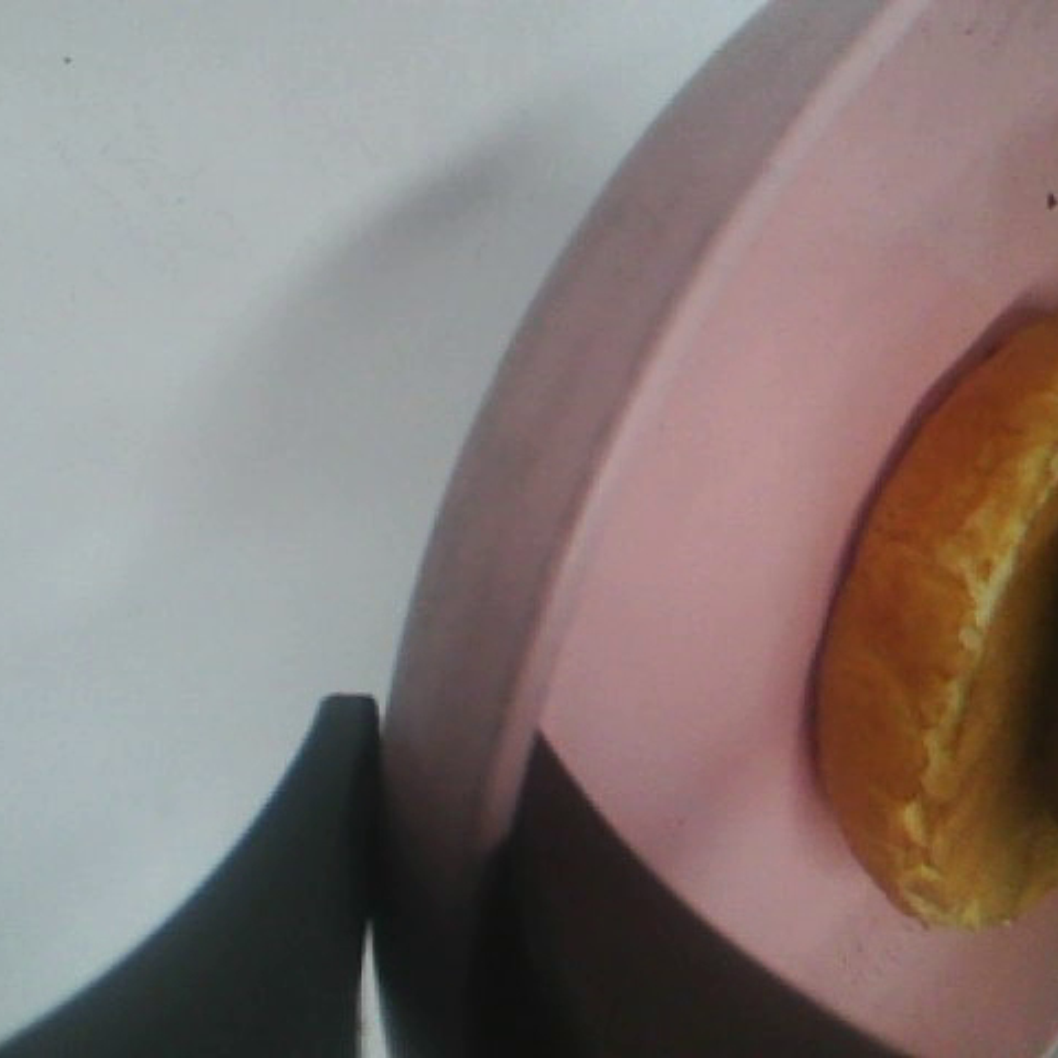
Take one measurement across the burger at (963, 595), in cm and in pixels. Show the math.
Actual span ≈ 7.7 cm
Edge pixels: (963, 373), (963, 929)
Span in pixels = 929 - 373 = 556 px
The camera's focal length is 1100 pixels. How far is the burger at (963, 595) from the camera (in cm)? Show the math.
Depth = focal length × actual span / span in pixels = 1100 × 7.7 / 556 = 15.2 cm
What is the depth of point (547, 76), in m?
0.275
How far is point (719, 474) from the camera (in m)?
0.134
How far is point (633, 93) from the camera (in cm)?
29.4
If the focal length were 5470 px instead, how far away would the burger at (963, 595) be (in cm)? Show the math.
Depth = focal length × actual span / span in pixels = 5470 × 7.7 / 556 = 75.8 cm
